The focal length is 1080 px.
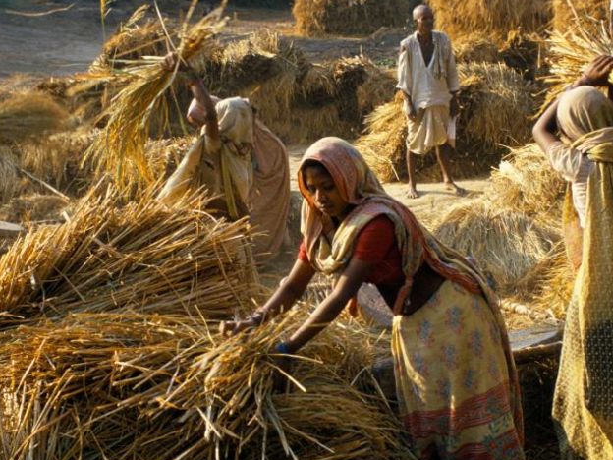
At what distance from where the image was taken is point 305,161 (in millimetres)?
3150

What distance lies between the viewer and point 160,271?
3.62 meters

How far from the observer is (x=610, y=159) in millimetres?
3664

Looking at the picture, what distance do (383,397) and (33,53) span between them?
18.2m

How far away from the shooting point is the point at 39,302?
11.7ft

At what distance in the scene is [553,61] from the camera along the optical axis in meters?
5.50

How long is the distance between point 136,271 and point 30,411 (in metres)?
0.77

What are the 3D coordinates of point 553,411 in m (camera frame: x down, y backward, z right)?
(0.66, -3.93, 0.89)

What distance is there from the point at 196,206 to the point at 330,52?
1410 cm

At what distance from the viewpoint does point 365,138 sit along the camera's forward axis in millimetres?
11212

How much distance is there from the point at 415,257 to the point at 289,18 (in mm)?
22041

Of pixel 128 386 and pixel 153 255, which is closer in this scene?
pixel 128 386

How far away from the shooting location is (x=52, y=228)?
3724mm

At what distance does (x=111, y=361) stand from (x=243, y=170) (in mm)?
2854

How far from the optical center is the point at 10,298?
3.52 meters

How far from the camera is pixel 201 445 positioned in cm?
301

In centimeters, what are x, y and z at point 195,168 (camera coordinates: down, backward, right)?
(-33, -574, -59)

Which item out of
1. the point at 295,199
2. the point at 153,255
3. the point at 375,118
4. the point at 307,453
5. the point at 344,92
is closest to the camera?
the point at 307,453

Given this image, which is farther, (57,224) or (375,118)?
(375,118)

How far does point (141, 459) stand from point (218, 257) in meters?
0.92

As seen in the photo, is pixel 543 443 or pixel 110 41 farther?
pixel 110 41

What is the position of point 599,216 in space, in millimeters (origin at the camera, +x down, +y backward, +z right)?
(-44, -3680, 985)

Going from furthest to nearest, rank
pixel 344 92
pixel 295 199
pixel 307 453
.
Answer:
pixel 344 92, pixel 295 199, pixel 307 453
